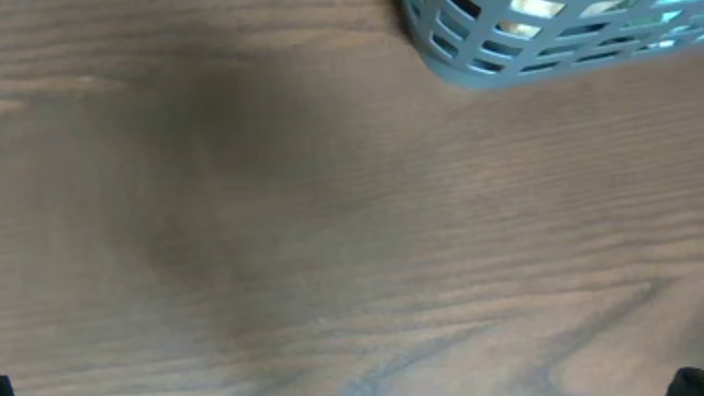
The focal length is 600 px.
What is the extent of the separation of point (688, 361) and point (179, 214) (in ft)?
0.99

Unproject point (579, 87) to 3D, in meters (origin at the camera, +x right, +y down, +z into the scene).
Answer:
(0.143, -0.070, 0.391)

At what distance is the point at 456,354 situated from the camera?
336 millimetres

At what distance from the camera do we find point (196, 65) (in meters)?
0.36

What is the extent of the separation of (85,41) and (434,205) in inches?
9.19

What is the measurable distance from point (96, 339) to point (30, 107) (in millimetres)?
143

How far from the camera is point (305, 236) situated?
0.34 meters

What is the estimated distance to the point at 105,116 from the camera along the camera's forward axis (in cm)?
34.3

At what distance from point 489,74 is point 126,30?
0.716 feet

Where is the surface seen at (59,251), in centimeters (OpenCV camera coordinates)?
(-16.3, 3.0, 32.0)

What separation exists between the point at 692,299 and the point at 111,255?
0.34 m

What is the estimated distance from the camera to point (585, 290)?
0.36 metres

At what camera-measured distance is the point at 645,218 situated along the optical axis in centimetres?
37.3

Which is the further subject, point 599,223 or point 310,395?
point 599,223

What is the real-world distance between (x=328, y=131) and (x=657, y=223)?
8.03 inches

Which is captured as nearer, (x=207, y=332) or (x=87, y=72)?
(x=207, y=332)

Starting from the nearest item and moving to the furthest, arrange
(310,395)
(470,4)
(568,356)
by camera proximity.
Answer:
1. (470,4)
2. (310,395)
3. (568,356)

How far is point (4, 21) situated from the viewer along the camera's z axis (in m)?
0.35

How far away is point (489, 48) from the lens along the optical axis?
306 millimetres

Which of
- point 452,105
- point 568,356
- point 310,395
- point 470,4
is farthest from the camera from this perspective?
point 452,105

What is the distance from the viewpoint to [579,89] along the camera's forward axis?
39.0 centimetres

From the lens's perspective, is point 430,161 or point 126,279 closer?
point 126,279

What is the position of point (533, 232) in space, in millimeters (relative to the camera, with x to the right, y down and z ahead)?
(105, 21, 361)
